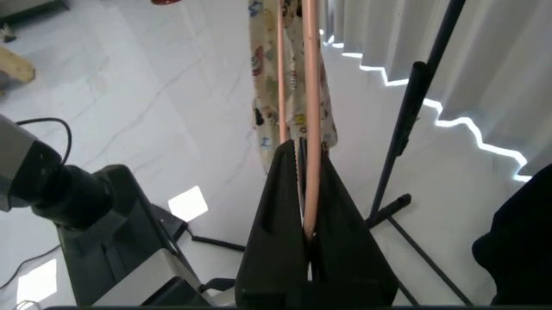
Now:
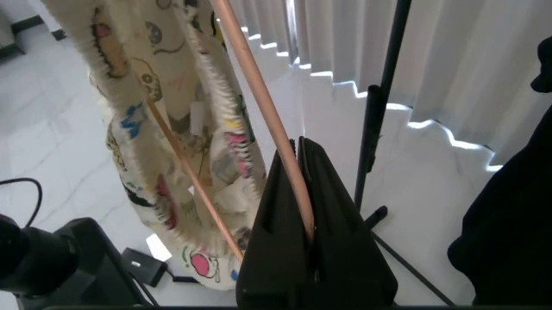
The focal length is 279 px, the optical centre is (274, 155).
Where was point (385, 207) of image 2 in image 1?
[409, 196]
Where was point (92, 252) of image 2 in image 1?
[125, 197]
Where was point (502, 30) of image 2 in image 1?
out of view
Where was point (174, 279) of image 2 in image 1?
[193, 238]
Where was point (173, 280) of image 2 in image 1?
[192, 239]
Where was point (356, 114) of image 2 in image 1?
[391, 97]
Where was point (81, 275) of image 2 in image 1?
[114, 216]
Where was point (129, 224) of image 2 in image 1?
[155, 182]
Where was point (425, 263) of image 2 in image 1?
[443, 256]
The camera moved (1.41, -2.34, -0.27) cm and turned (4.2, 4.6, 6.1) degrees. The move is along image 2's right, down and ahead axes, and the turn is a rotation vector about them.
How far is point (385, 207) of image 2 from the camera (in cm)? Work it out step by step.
Match in image 1: (409, 196)
Lens distortion: small
Without the rotation = (409, 196) rotated by (-4.2, -4.6, -6.1) degrees = (388, 202)
Parallax in y = 202 - 207 = -5 px, too small to triangulate
Depth by eye ≈ 115.2 cm
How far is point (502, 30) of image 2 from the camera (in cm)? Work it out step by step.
Match in image 1: out of view, so can't triangulate
Depth by eye ≈ 93.0 cm
